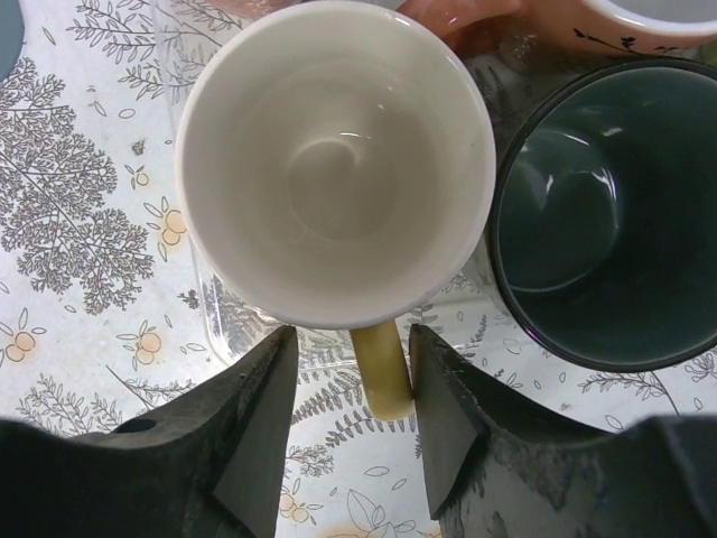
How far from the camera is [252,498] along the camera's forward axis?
0.269 feet

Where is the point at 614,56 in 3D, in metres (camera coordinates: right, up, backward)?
(0.073, 0.060, -0.137)

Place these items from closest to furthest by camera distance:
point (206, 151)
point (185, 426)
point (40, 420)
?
1. point (185, 426)
2. point (206, 151)
3. point (40, 420)

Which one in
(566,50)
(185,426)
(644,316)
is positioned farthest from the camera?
(644,316)

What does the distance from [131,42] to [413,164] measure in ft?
0.481

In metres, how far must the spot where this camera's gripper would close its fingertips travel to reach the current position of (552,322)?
0.073

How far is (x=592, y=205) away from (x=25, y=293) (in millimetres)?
266

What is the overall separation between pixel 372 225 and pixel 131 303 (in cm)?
13.1

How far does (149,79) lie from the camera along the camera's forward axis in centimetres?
21.5

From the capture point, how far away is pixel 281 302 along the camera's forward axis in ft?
0.411

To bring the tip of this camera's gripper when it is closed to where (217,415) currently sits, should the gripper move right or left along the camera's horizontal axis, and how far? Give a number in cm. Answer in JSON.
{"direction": "left", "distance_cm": 2.1}

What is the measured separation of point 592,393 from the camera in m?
0.239

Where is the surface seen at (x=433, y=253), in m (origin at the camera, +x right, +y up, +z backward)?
(0.021, 0.004, -0.136)

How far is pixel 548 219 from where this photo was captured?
217 millimetres

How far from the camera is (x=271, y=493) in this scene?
3.96 inches

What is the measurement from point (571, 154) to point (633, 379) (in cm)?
11.6

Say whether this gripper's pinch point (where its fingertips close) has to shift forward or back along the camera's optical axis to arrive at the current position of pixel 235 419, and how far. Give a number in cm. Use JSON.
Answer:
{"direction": "back", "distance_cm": 7.2}

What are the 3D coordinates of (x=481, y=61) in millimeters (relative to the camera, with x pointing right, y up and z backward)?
(54, 92, -215)

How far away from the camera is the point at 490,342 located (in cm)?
23.5

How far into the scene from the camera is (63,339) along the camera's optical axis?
0.231m

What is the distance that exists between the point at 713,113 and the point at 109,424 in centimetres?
27.5

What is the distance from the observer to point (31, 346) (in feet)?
0.758

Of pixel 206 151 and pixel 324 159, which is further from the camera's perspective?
pixel 324 159

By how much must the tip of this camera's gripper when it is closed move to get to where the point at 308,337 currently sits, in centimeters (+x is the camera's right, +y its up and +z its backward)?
(-2.2, -1.3, -8.4)

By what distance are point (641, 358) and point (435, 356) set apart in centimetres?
7.8

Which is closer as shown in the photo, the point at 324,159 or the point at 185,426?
the point at 185,426

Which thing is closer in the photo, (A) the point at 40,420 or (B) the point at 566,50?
(B) the point at 566,50
